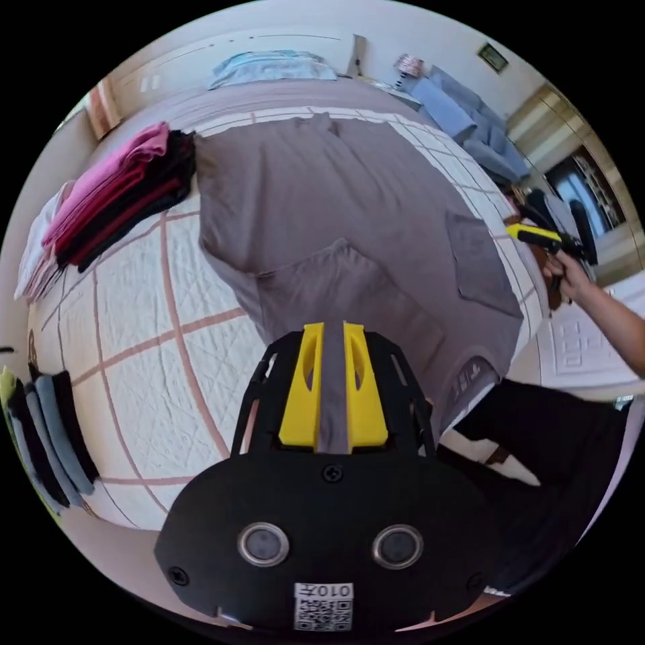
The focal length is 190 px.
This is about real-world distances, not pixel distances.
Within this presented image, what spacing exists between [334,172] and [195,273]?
1.141 ft

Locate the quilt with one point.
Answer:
[135,322]

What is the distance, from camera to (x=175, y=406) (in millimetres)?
211

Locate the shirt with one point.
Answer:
(322,202)

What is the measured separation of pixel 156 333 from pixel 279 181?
0.35m

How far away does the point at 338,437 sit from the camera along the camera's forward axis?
0.24 meters

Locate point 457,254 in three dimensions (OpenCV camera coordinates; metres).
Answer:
(0.304, -0.169, 0.347)

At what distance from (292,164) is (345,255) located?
10.25 inches

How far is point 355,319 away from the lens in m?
0.28

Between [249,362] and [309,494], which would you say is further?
[249,362]

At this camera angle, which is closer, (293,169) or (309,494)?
(309,494)

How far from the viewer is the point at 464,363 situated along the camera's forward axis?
11.81 inches

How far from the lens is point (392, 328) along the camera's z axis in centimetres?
28.4

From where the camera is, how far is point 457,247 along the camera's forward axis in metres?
0.35

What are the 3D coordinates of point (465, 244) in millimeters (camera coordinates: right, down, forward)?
(345, -206, 357)

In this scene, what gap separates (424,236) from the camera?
1.106 feet

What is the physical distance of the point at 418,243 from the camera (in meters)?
0.33

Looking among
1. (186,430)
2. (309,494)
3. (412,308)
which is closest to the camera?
(309,494)

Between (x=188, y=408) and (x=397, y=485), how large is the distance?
0.941 ft
